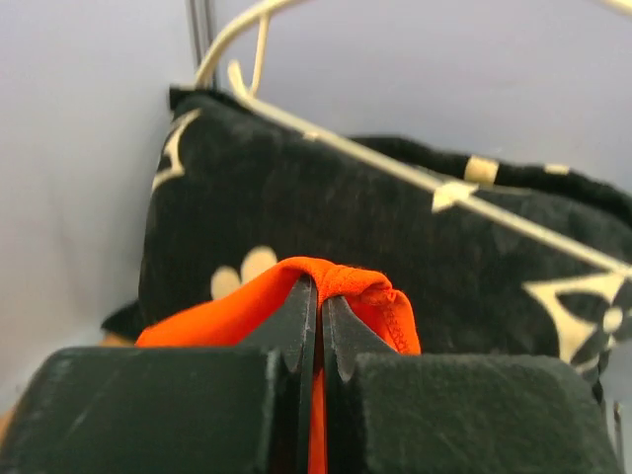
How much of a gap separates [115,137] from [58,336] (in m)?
0.311

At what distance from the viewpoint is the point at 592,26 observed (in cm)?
38.8

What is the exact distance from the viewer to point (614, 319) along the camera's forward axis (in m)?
0.333

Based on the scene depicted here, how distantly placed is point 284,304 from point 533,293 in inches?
11.53

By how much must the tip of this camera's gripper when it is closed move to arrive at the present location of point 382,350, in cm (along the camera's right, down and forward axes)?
(1.4, 0.5, -6.8)

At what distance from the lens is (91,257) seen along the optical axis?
1.903 ft

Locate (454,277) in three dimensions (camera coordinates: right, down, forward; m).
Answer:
(0.119, 0.034, 0.346)

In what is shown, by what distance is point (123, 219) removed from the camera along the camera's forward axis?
1.997 feet

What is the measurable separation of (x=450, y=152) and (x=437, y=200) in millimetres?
88

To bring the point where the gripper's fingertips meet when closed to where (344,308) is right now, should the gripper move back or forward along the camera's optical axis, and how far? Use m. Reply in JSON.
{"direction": "back", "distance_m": 0.040}

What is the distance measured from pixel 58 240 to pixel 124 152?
0.508 ft

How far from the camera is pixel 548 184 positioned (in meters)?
0.396

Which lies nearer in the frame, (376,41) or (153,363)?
(153,363)

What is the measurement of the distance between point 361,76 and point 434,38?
10.6cm

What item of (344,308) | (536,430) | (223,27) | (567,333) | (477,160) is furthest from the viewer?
(223,27)

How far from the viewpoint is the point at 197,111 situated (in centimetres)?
54.6

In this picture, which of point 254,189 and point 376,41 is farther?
point 376,41

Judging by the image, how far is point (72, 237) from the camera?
54.4 centimetres

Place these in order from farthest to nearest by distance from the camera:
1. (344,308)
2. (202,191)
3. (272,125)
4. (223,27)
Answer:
(223,27)
(272,125)
(202,191)
(344,308)

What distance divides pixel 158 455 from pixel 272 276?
11.4cm

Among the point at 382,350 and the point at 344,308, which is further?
the point at 344,308

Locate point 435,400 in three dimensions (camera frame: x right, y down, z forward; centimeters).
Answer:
(0.9, 1.3, 3.2)

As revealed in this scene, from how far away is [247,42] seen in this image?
1.921 ft

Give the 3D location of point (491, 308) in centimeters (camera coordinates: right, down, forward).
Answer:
(14.7, 5.9, 33.3)

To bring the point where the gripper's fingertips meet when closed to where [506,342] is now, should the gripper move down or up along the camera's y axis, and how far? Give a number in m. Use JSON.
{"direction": "down", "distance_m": 0.069}

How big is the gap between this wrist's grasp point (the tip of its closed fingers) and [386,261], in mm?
227

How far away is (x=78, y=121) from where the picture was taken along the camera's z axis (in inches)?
19.61
